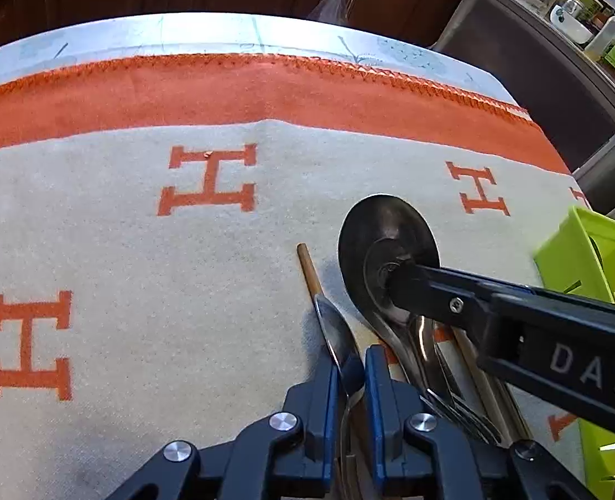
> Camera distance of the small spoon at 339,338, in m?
about 0.122 meters
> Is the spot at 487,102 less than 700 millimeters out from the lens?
yep
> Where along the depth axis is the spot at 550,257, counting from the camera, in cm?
about 17.9 centimeters
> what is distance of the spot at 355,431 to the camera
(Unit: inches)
about 4.4 inches
